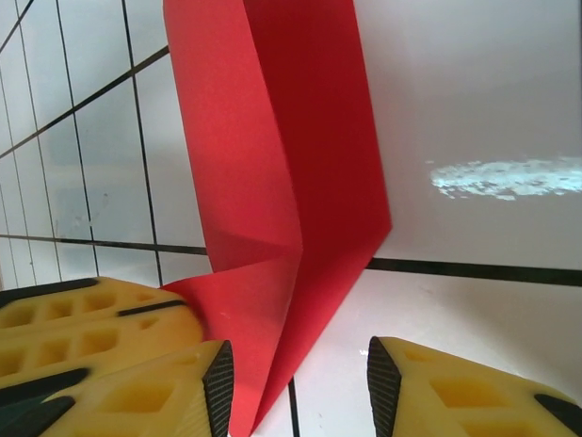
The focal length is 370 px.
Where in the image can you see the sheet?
(275,133)

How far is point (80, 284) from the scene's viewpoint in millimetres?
134

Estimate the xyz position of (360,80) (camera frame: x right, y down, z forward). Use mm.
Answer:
(21, -41, 110)

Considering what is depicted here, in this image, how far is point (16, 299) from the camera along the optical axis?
0.410ft

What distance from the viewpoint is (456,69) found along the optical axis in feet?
0.312

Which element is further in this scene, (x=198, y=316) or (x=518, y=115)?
(x=198, y=316)

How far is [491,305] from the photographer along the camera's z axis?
0.318ft

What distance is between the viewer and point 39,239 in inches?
15.30

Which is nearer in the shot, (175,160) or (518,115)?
(518,115)

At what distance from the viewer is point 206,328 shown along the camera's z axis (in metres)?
0.132

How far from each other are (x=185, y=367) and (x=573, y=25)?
0.108 m

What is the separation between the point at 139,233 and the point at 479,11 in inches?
8.04

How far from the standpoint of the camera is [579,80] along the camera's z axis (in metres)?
0.079

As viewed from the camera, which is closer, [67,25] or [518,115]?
[518,115]

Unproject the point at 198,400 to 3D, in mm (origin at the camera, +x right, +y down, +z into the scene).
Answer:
(-16, 32, 65)

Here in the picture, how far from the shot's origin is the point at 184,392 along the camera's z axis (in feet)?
0.216

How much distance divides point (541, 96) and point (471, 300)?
5.3cm

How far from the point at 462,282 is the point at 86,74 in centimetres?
26.5
